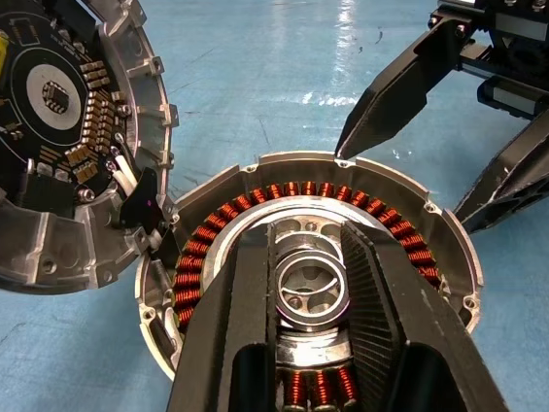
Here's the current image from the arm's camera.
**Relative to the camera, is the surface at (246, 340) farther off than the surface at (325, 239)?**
no

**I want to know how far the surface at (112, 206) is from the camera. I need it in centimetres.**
10.7

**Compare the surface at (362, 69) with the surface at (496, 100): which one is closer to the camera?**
surface at (496, 100)

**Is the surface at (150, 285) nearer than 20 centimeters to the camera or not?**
yes

